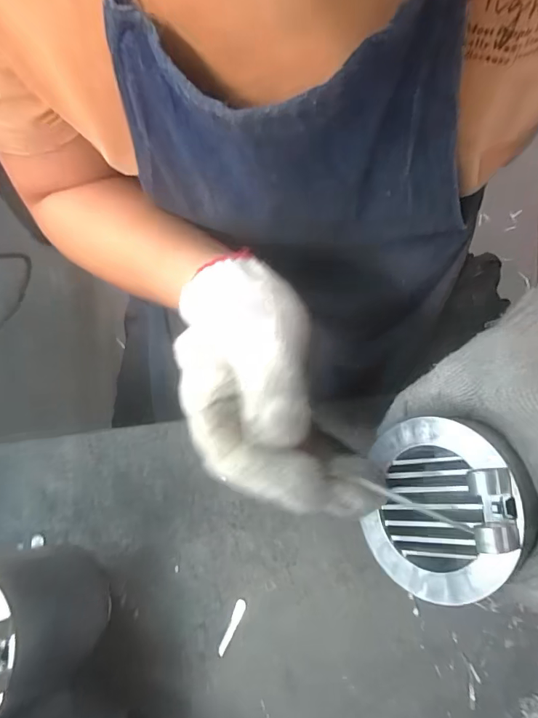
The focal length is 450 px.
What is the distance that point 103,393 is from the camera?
1177 mm

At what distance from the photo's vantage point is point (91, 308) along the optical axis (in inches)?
48.72

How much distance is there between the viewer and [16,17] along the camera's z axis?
0.798ft

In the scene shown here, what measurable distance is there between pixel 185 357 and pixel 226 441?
0.069 m

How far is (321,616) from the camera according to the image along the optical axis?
0.304m

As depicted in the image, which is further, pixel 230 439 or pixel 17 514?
pixel 17 514

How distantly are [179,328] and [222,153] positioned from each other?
0.964 feet

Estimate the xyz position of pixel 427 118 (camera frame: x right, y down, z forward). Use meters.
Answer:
(0.081, -0.121, 0.230)

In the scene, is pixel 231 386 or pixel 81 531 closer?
pixel 231 386

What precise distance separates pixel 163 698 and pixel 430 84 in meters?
0.392

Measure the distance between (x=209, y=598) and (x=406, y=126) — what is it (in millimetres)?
320

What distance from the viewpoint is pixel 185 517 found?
33.1cm

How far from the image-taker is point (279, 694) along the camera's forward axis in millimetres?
291

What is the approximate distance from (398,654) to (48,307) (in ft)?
3.912

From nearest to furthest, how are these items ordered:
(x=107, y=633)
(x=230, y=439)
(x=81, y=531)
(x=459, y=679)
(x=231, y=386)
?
(x=230, y=439)
(x=231, y=386)
(x=459, y=679)
(x=107, y=633)
(x=81, y=531)

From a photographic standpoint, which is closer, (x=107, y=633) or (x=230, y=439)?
(x=230, y=439)

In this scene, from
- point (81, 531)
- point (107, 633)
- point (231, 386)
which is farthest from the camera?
point (81, 531)

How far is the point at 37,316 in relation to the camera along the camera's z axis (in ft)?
3.994

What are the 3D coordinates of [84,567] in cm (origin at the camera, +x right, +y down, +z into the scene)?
(-13.3, 15.3, 32.8)

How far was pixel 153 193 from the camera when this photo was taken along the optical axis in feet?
1.087

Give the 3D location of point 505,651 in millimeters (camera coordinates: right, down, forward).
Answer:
(159, 197, 280)

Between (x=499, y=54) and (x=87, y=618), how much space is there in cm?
40.9

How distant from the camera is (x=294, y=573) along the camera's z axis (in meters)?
0.311
